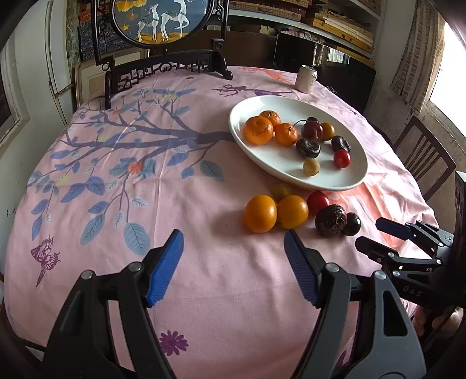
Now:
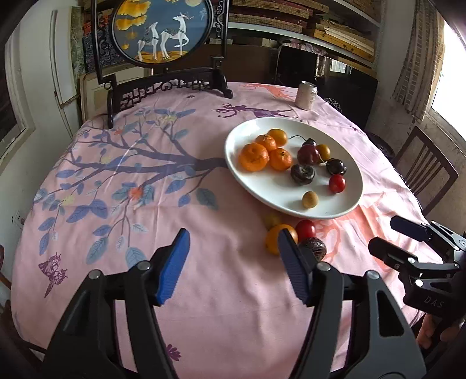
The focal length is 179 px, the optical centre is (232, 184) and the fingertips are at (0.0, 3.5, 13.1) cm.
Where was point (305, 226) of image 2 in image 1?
[317, 197]
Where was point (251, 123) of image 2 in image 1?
[255, 99]
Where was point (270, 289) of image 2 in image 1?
[284, 264]
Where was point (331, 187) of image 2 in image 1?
[336, 162]
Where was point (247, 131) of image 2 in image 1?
[251, 107]
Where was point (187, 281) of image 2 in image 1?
[193, 257]
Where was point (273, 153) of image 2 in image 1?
[279, 128]
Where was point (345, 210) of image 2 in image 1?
[352, 184]
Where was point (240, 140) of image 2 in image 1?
[244, 114]
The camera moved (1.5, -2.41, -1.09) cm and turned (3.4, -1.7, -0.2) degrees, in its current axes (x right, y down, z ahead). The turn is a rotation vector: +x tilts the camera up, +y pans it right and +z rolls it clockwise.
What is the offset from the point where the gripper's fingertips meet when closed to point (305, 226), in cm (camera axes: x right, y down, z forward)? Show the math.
Match in image 1: (317, 197)
Lens distortion: too large to triangulate
Estimated depth ~ 20.4 cm
Right of the camera ~ 8.9 cm
Down from the camera ~ 5.1 cm
Offset = (right, down, depth) - fingertips = (8.9, 5.1, 20.4) - (0.0, 3.5, 13.1) = (8.9, 1.6, 7.3) cm
Between the fingers? no
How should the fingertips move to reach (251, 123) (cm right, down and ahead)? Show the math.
Match in image 1: (255, 99)
Lens distortion: too large to triangulate
Estimated depth ~ 34.2 cm
Right of the camera ~ 3.7 cm
Down from the camera ~ -12.3 cm
Offset = (right, down, depth) - fingertips = (3.7, -12.3, 34.2) - (0.0, 3.5, 13.1) = (3.7, -15.8, 21.1) cm
Between the fingers? no
